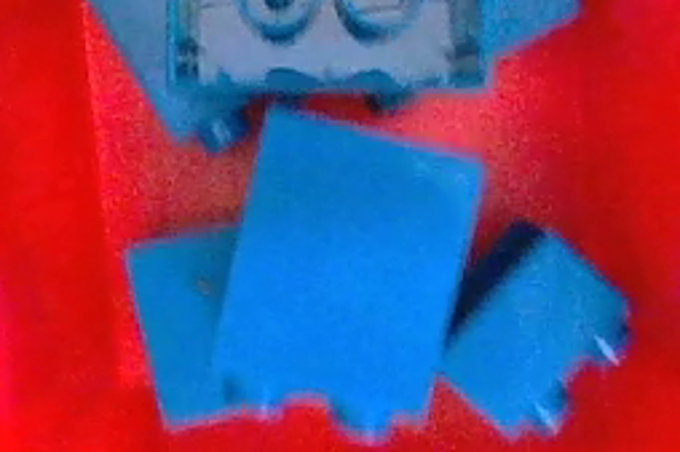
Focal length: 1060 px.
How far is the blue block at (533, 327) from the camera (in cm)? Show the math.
True span: about 3.0 cm
Opposite edges: (469, 399), (589, 266)
Span in pixels = sqrt((589 - 469)^2 + (399 - 266)^2) = 179 px
Depth = focal length * true span / span in pixels = 1060 * 3.0 / 179 = 17.8 cm
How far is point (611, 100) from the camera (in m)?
0.188
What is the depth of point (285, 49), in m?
0.157
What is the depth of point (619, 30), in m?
0.180
